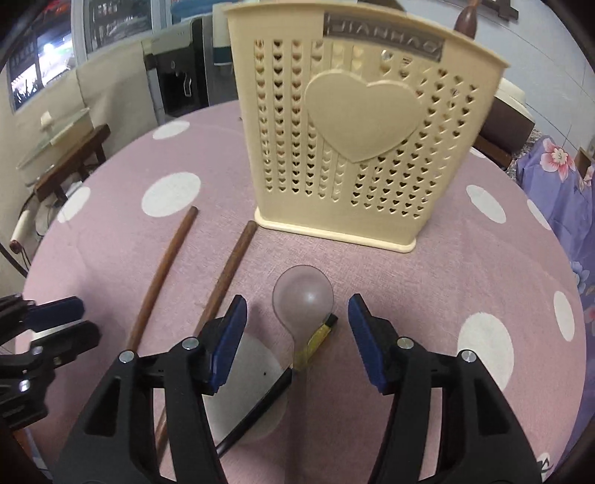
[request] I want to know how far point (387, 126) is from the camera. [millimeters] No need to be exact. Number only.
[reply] 97
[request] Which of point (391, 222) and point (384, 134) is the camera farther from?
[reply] point (391, 222)
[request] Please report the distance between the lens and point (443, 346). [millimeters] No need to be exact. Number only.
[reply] 120
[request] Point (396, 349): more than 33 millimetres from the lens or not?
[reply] yes
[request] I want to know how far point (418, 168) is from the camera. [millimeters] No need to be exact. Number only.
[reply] 113
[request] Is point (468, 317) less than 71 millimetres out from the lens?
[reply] no
